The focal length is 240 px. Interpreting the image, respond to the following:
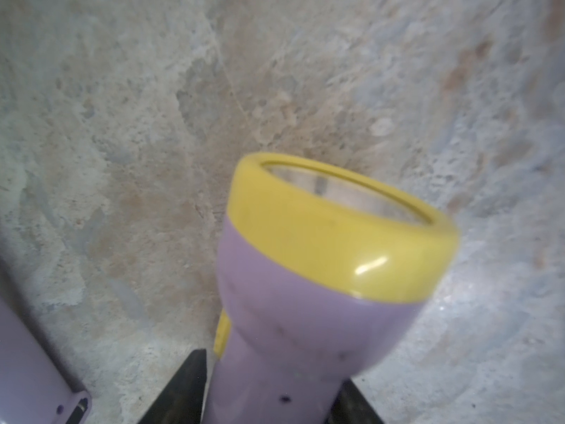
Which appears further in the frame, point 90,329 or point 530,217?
point 90,329

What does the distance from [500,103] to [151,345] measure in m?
0.144

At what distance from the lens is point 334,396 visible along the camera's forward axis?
6.7 centimetres

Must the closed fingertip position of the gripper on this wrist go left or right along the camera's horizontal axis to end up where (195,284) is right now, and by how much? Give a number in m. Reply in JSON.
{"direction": "left", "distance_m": 0.025}

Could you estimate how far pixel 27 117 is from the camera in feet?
0.250

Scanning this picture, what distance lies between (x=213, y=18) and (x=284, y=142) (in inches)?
1.45

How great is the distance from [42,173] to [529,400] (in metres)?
0.196

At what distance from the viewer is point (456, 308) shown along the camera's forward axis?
3.32 inches

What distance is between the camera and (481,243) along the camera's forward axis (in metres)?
0.078

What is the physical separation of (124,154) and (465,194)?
10.8 cm

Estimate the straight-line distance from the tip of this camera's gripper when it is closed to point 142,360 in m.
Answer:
0.058

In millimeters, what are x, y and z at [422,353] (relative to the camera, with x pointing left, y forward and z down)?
(-51, 90, 49)

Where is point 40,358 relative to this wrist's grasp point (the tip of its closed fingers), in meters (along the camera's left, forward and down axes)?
(0.103, 0.004, 0.008)

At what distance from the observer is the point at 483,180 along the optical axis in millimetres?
73

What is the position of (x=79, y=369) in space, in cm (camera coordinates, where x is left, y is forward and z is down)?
(10.3, 10.7, 7.4)

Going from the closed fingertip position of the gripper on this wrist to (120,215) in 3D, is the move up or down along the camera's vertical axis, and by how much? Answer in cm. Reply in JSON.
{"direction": "up", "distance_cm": 5.3}

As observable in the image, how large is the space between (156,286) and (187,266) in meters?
0.017

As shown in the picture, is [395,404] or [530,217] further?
[395,404]

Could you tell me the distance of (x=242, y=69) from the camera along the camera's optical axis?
69 mm

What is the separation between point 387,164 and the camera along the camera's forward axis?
74 mm

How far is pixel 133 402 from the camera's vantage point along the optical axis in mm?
109

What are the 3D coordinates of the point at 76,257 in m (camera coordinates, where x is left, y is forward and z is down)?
(0.085, 0.090, 0.017)

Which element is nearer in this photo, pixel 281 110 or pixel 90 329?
pixel 281 110

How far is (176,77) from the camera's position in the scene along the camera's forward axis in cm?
7.1
